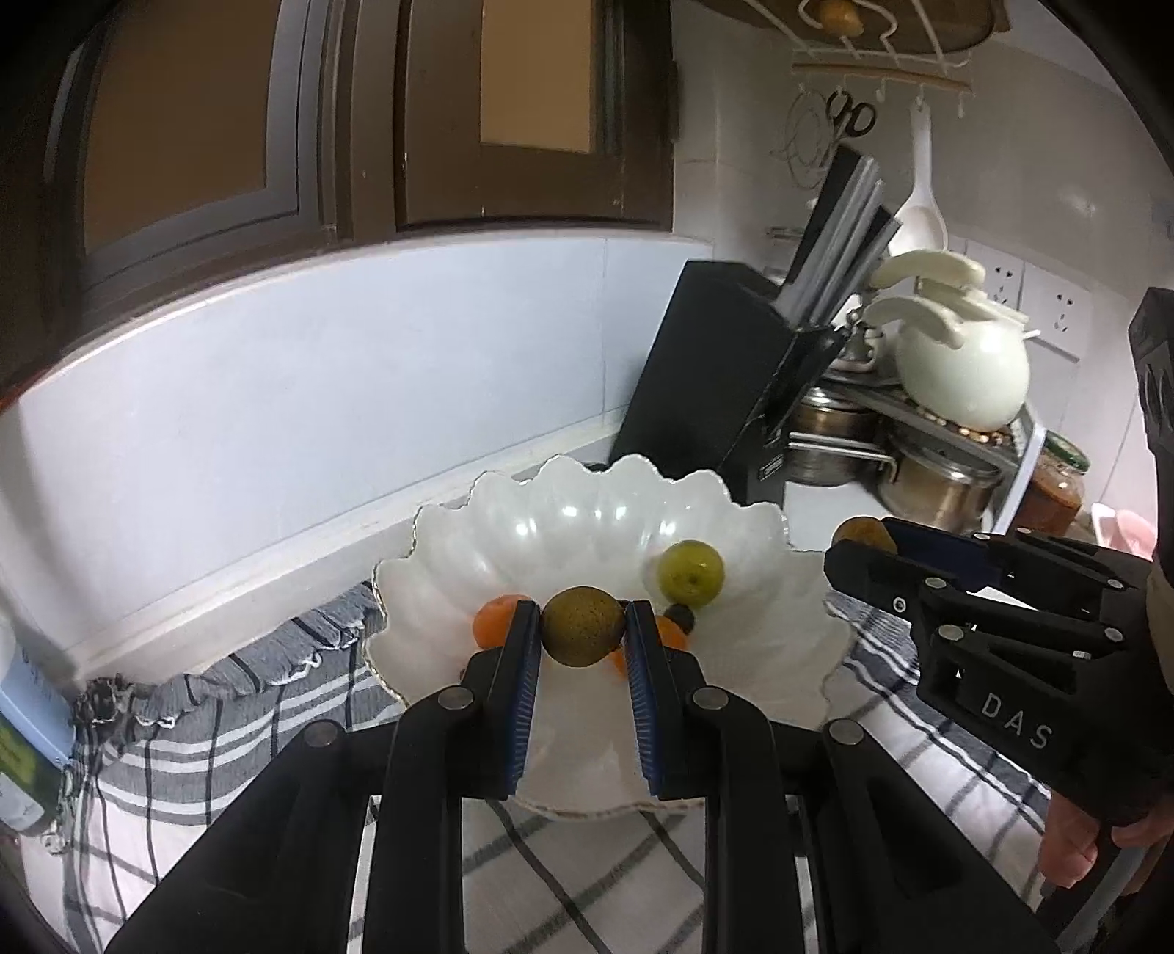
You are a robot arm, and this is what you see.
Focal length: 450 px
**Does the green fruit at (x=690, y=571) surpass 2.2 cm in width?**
yes

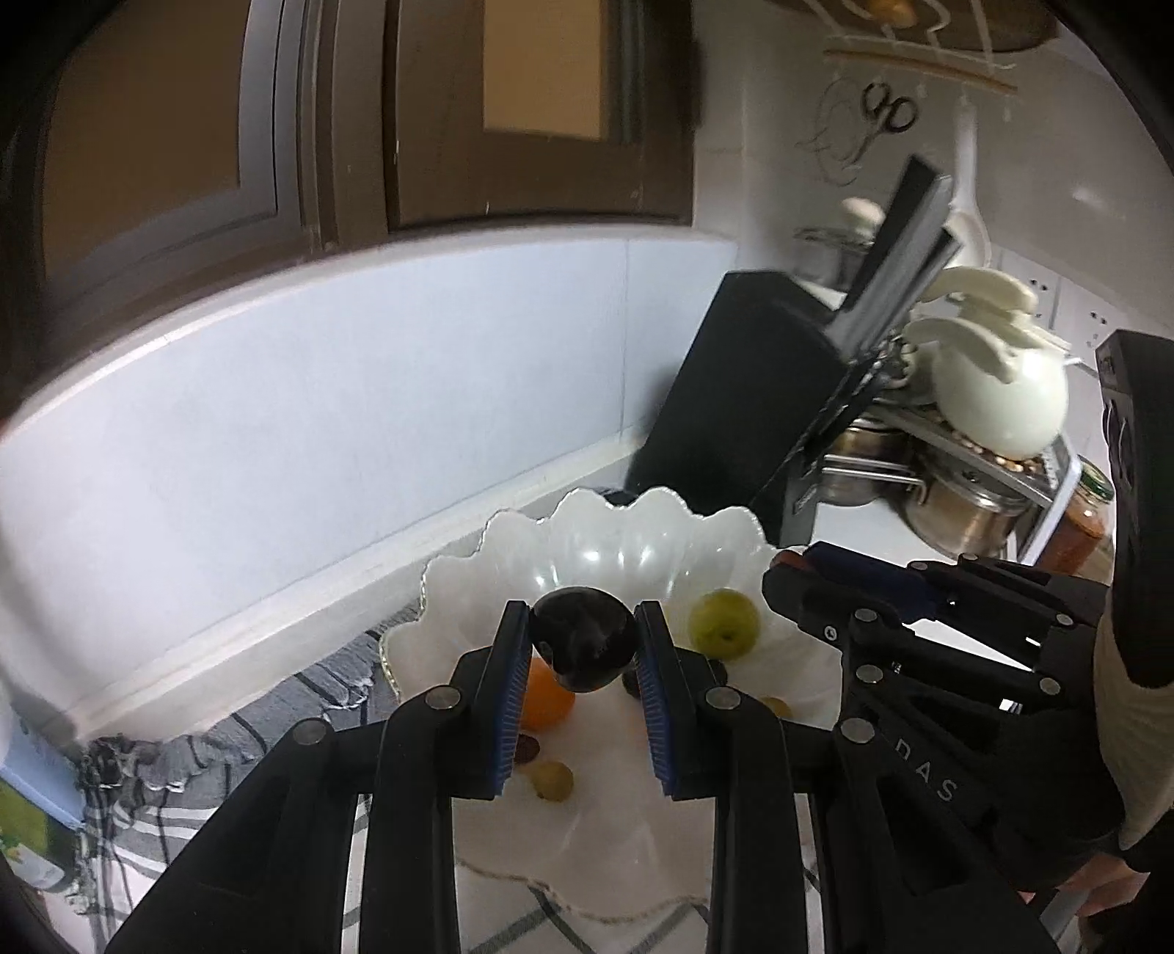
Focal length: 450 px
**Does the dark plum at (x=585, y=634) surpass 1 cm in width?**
yes

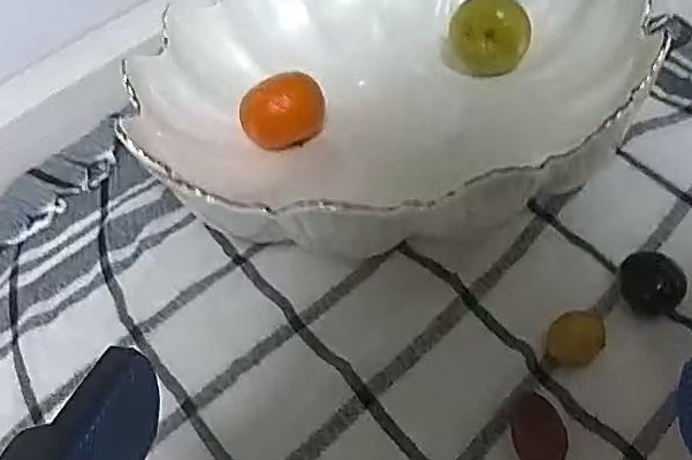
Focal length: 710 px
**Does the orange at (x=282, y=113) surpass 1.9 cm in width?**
yes

